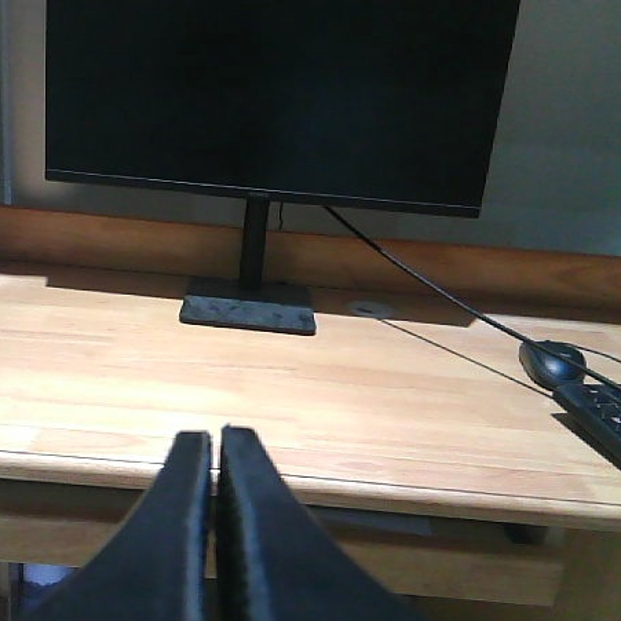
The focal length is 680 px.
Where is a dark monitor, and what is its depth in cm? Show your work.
Position in the image: (280, 97)
Edges: (46, 166), (488, 166)
Apparent span = 488 - 46 = 442 px
Actual span ≈ 54.5 cm
Distance from the camera = focal length * actual span / apparent span = 680 * 54.5 / 442 = 83.8 cm
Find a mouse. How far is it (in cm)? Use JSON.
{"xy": [551, 361], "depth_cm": 76.8}
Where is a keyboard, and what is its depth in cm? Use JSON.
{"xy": [617, 420], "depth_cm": 63.9}
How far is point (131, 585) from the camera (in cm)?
7.1
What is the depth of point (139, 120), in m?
0.830
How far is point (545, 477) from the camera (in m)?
0.591
